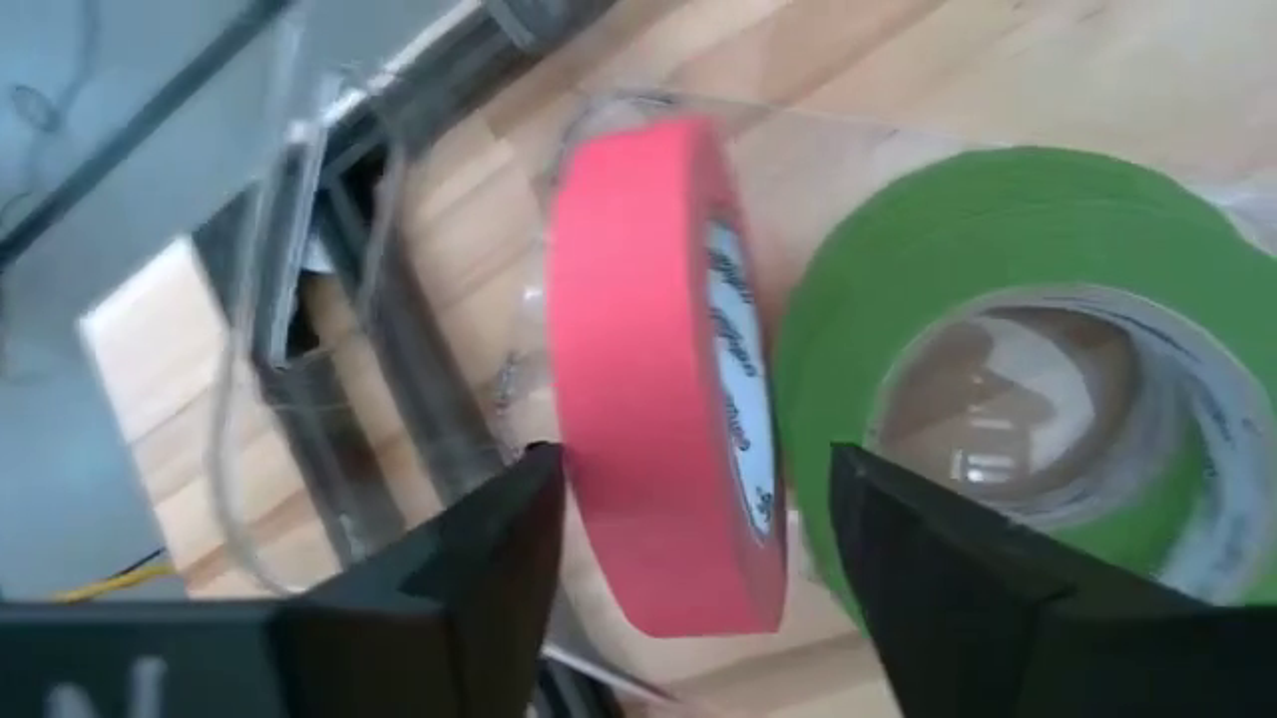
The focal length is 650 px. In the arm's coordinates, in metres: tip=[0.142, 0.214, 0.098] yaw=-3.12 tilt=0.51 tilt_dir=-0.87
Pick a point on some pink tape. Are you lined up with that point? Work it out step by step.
Pink tape: pixel (649, 359)
Spot straight below the gripper: (703, 477)
Gap right in the picture ≈ -0.006 m
Gap up in the picture ≈ 0.019 m
Picture right, in the arm's axes = (cos(yaw), sin(yaw)) = (cos(-3.12), sin(-3.12)) = (-1.000, -0.022)
Picture up, in the arm's axes = (-sin(yaw), cos(yaw)) = (0.022, -1.000)
Move = gap right · picture right + gap up · picture up = -0.006 · (-1.000, -0.022) + 0.019 · (0.022, -1.000) = (0.006, -0.019) m
New position = tip + move = (0.142, 0.214) + (0.006, -0.019) = (0.148, 0.195) m
Distance to move = √(0.006² + (-0.019)²) = 0.01992 m
Lined up (within 0.02 m)? 0.01992 < 0.02, so yes
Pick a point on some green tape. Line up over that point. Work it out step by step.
Green tape: pixel (998, 220)
Spot straight below the gripper: (703, 477)
Gap right in the picture ≈ 0.056 m
Gap up in the picture ≈ 0.055 m
Picture right, in the arm's axes = (cos(yaw), sin(yaw)) = (cos(-3.12), sin(-3.12)) = (-1.000, -0.022)
Picture up, in the arm's axes = (-sin(yaw), cos(yaw)) = (0.022, -1.000)
Move = gap right · picture right + gap up · picture up = 0.056 · (-1.000, -0.022) + 0.055 · (0.022, -1.000) = (-0.055, -0.056) m
New position = tip + move = (0.142, 0.214) + (-0.055, -0.056) = (0.087, 0.158) m
Distance to move = √((-0.055)² + (-0.056)²) = 0.078 m
Already lined up (within 0.02 m)? 0.078 ≥ 0.02, so no
